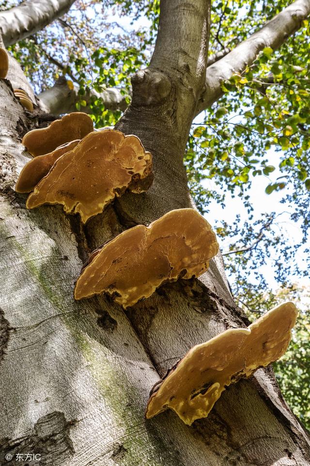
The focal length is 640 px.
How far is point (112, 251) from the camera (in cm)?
127.3
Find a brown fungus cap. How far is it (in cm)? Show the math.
Location: (222, 365)
Edge pixels: (147, 417), (296, 314)
Size in the image = sqrt((296 - 147)^2 + (417 - 314)^2) = 181 px
Actual size ≈ 34.5 cm
Distance = focal length * actual size / size in the image = 640 * 34.5 / 181 = 122.0 cm
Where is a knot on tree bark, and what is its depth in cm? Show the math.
Location: (150, 87)
Edge pixels: (132, 94), (170, 80)
Size in the image = sqrt((170 - 132)^2 + (94 - 80)^2) = 40 px
Actual size ≈ 12.1 cm
Distance = focal length * actual size / size in the image = 640 * 12.1 / 40 = 193.6 cm
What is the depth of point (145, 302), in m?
1.376
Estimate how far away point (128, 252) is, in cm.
130.2
